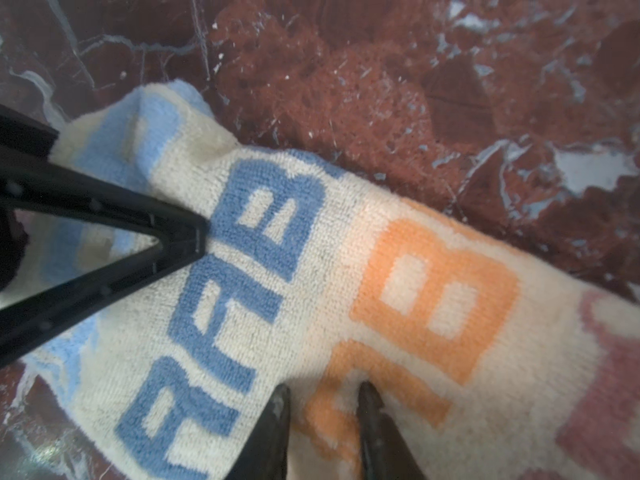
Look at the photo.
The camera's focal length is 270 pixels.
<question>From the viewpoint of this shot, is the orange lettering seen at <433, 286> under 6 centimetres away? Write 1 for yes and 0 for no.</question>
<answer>0</answer>
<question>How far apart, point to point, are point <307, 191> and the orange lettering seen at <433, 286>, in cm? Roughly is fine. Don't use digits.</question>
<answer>five centimetres</answer>
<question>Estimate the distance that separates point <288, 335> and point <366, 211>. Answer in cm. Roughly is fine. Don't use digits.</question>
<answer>five centimetres</answer>
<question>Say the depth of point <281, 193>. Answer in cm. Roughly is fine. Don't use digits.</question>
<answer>nine centimetres</answer>
